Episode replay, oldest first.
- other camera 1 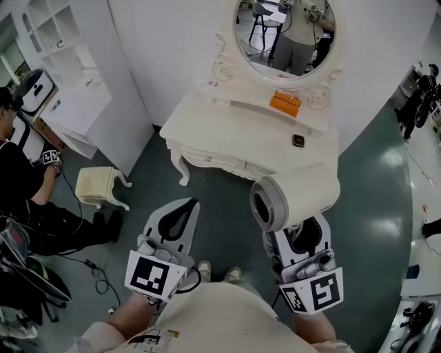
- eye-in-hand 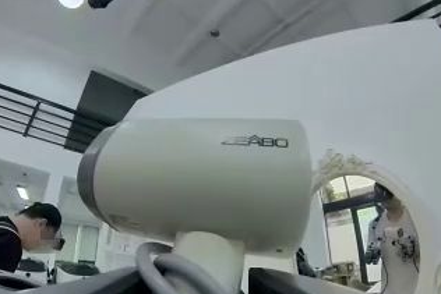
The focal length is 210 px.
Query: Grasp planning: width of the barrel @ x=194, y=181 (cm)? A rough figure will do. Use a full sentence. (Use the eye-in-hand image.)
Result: To grasp the barrel @ x=194, y=181, the gripper must open about 5 cm.
